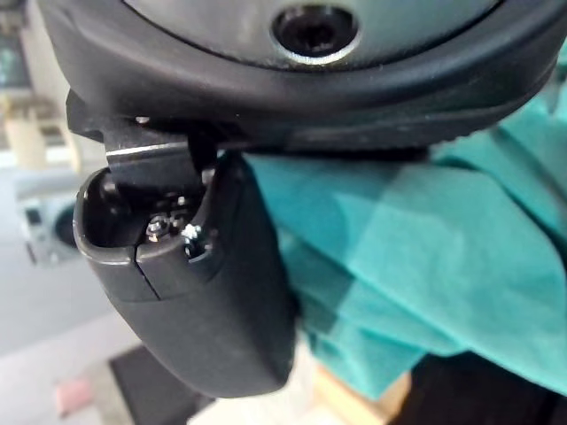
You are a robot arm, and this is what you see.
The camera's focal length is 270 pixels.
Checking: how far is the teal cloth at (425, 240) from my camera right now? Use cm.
8.1 centimetres.
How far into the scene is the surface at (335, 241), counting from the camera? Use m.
0.083 metres.
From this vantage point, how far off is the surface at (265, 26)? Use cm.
4.3 centimetres.
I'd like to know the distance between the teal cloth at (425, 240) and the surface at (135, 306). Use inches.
3.2 inches.
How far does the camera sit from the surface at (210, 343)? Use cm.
6.9 centimetres.
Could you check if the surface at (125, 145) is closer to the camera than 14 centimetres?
Yep.
